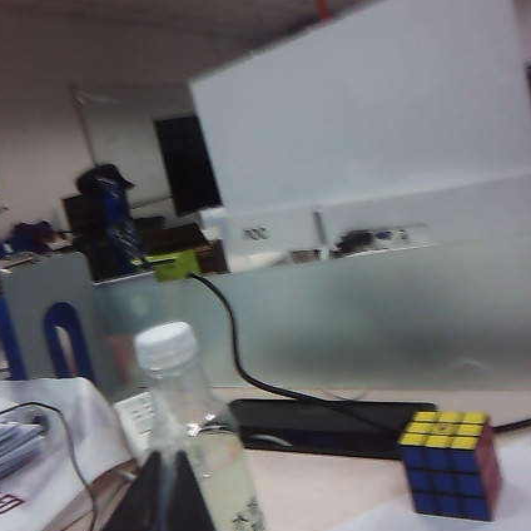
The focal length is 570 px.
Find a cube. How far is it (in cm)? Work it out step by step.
Position in the image: (451, 466)
Edges: (403, 466), (499, 466)
Apparent size = 499 - 403 = 96 px
Physical size: about 7.5 cm
Depth = focal length * physical size / apparent size = 570 * 7.5 / 96 = 44.5 cm
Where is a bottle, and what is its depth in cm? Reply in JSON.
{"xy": [194, 441], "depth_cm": 37.6}
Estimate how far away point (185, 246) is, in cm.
110.9
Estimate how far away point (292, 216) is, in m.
0.917
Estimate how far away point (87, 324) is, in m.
0.886
